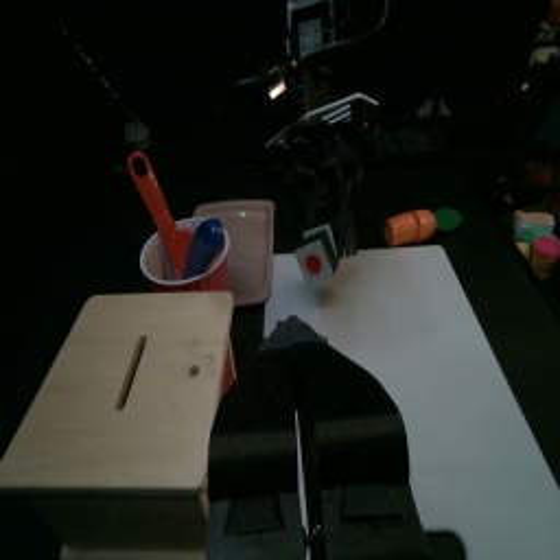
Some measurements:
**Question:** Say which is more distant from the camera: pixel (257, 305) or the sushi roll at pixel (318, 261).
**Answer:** Pixel (257, 305).

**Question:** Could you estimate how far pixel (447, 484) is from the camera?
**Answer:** 297 mm.

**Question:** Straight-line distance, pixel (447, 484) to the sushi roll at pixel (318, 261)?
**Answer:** 202 mm.

